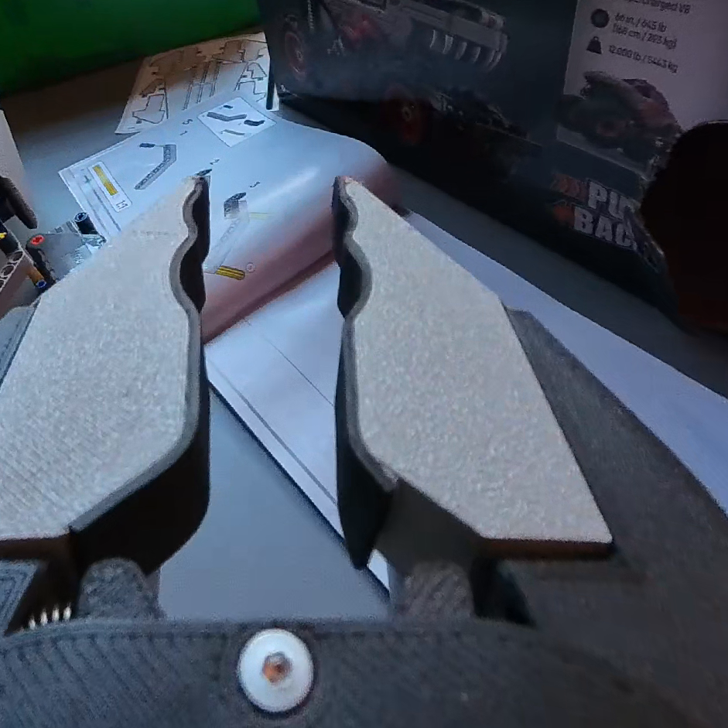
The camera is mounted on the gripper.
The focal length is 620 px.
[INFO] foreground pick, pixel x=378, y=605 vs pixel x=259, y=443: Pixel x=378, y=605
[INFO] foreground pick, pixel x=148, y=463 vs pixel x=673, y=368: Pixel x=148, y=463
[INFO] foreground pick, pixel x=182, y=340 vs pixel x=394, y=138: Pixel x=182, y=340
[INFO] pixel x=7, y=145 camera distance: 266 millimetres
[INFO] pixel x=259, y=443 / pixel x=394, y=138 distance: 171 millimetres
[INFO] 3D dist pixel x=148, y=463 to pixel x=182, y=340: 21 millimetres
